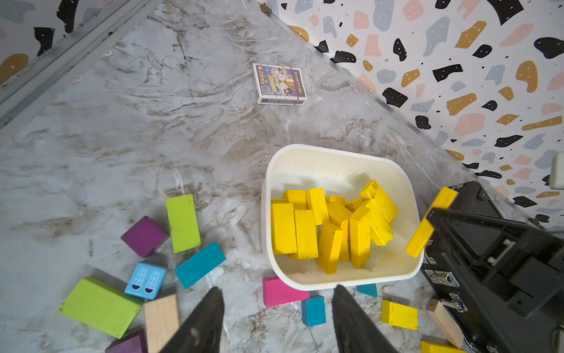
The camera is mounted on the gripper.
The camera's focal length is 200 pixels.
Input: Need the left-right offset of the white bin at pixel (264, 214) wrt the fingertips. Use centimetres. Reply in plain English.
Output: The left/right displacement of the white bin at pixel (264, 214) relative to the tool tip is 1.5 cm to the left.
Input: How far to go forward till I'm level with the white bin at pixel (264, 214)? Use centimetres. Reply in plain English.
Output: The forward offset of the white bin at pixel (264, 214) from the gripper's fingertips along the tool axis is 11.8 cm.
